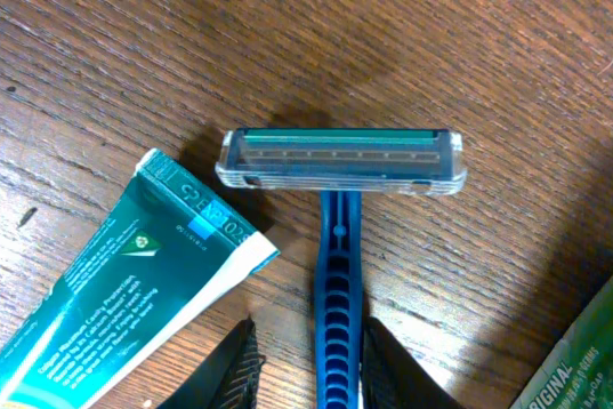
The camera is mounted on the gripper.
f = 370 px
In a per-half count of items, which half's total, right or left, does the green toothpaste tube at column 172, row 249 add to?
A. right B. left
B

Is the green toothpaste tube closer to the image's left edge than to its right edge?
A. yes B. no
A

